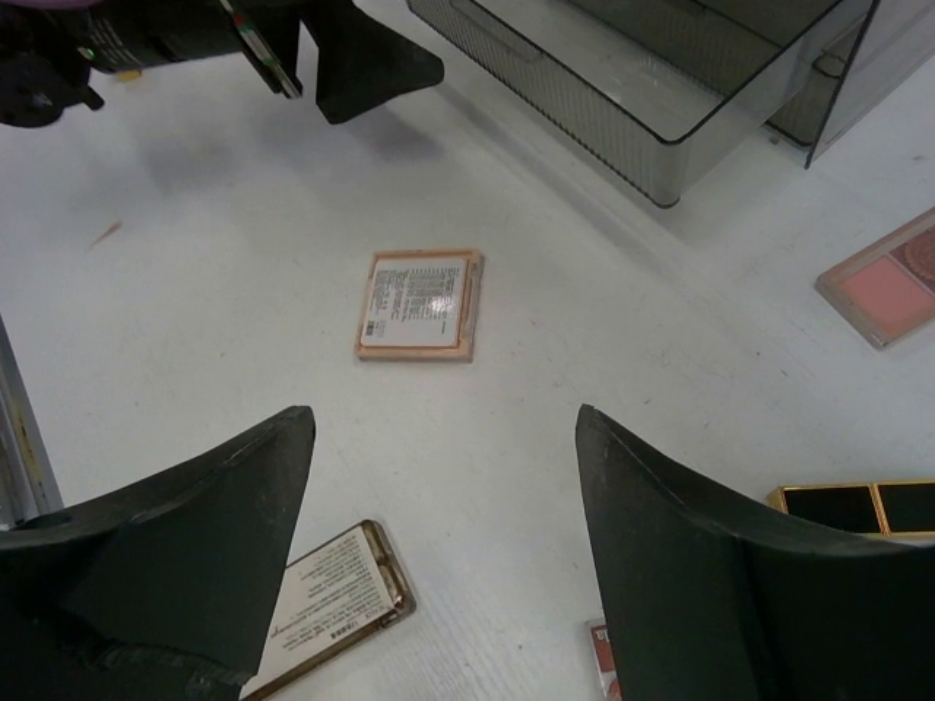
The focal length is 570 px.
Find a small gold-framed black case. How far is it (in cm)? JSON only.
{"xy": [864, 510], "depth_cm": 23.7}
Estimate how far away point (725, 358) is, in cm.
29.6
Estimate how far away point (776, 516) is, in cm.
8.3
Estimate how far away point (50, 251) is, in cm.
45.6
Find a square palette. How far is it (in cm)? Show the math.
Location: (422, 304)
Edge pixels: (364, 302), (476, 306)
Size in the image = √((476 − 364)² + (306 − 302)²) = 112 px
Actual size ≈ 7.0 cm
Depth = focal length × actual size / size in the image = 570 × 7.0 / 112 = 35.6 cm
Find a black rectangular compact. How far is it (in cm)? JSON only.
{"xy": [329, 590], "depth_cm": 28.9}
